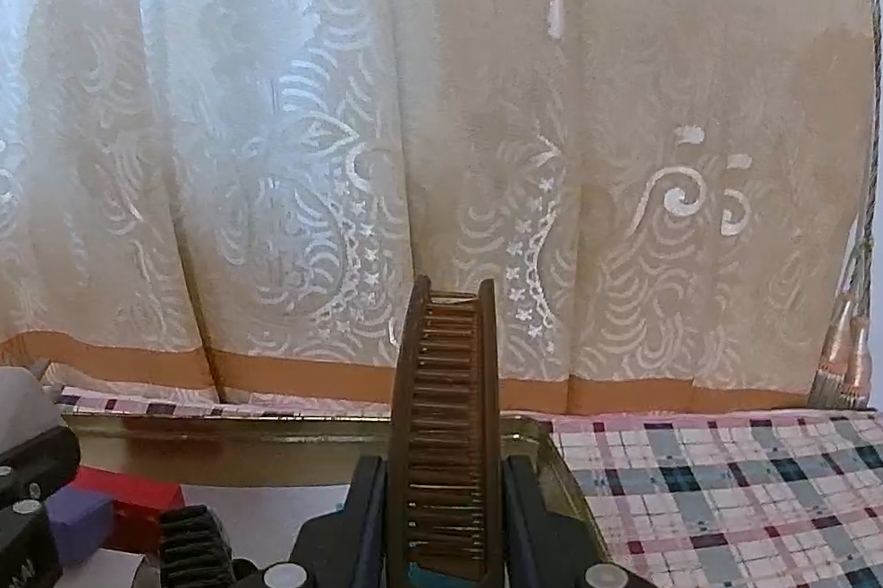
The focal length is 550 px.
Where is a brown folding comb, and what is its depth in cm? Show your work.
Location: (445, 447)
Edge pixels: (388, 466), (500, 463)
Size in the image = √((500 - 388)² + (466 - 463)²) = 112 px
Real size ≈ 2.4 cm
Distance from the camera = focal length × real size / size in the image = 550 × 2.4 / 112 = 11.8 cm
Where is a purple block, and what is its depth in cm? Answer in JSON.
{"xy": [82, 516], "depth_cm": 17.8}
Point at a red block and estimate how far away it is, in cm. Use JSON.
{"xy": [142, 499], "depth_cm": 21.1}
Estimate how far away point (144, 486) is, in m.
0.220
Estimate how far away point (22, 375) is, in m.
0.140
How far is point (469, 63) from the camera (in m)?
0.278
